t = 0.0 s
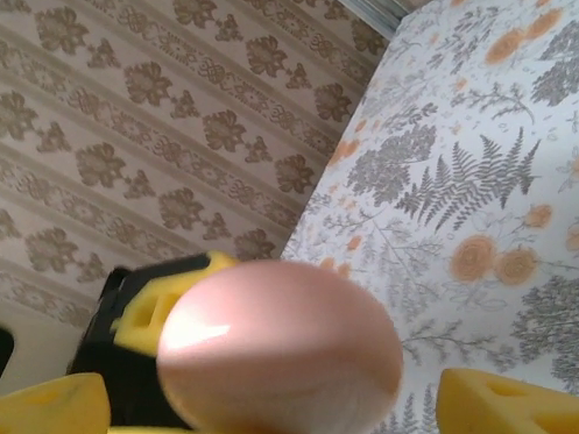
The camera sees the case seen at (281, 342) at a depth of 7.5 cm.
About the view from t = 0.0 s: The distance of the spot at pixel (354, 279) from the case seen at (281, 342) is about 42.0 cm.
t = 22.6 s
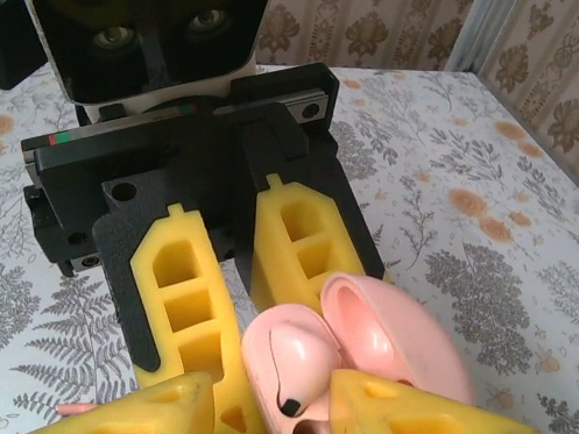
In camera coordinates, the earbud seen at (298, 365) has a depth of 9.3 cm.
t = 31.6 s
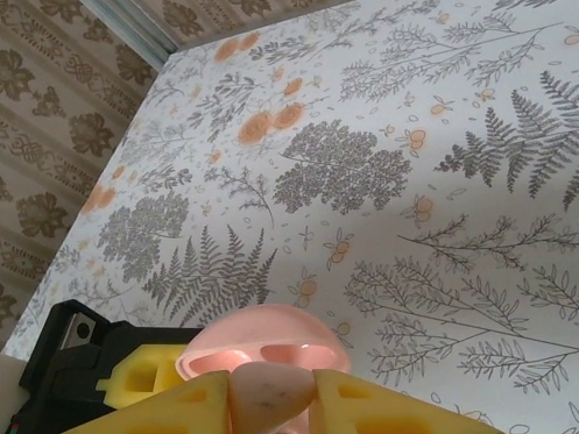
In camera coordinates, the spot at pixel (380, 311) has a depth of 28.1 cm.
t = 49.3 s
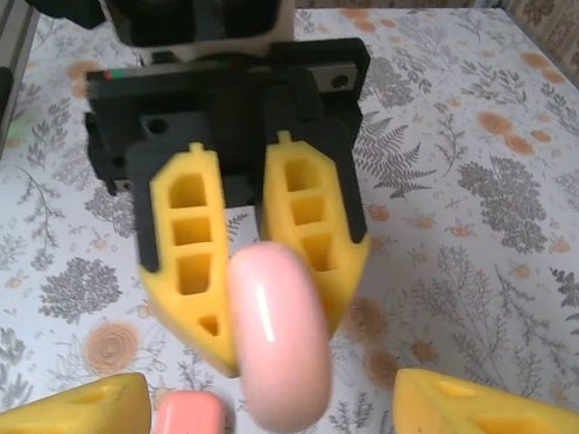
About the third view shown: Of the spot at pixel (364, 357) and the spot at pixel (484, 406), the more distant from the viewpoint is the spot at pixel (364, 357).
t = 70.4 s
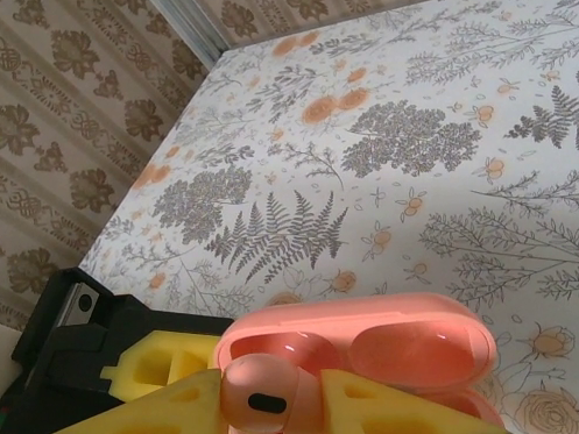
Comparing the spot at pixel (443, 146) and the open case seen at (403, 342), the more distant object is the spot at pixel (443, 146).
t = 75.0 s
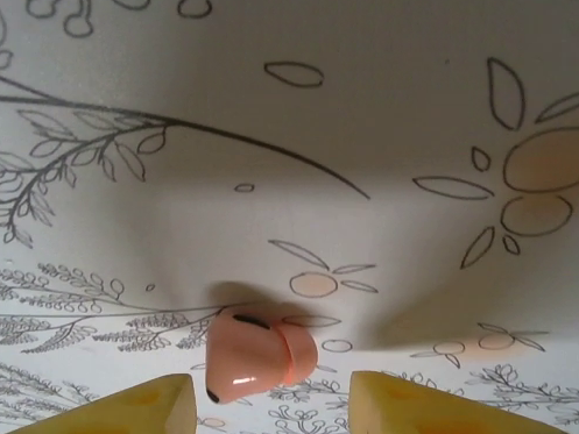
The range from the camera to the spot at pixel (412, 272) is 7.8 cm.
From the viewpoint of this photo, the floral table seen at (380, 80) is 5.3 cm away.
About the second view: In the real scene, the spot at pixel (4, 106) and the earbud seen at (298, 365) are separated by 51.5 cm, point to point.
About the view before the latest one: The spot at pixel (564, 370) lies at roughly 24.0 cm from the camera.
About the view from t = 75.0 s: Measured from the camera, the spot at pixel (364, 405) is 8.2 cm away.
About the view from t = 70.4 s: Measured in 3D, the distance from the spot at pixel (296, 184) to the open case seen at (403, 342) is 34.9 cm.
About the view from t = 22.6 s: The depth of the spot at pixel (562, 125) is 61.2 cm.
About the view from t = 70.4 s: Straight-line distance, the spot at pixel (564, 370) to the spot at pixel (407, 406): 21.3 cm.
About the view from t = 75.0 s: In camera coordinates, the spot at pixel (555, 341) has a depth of 9.1 cm.
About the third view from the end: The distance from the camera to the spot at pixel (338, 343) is 35.5 cm.
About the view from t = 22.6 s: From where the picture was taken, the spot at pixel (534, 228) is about 47.4 cm away.
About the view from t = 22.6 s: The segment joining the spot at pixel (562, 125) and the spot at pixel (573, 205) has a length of 15.3 cm.
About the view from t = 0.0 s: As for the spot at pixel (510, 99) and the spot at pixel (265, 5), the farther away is the spot at pixel (265, 5).
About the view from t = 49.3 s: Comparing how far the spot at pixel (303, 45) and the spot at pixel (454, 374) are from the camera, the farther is the spot at pixel (454, 374).
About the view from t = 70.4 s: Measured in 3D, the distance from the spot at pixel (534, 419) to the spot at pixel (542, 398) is 1.2 cm.
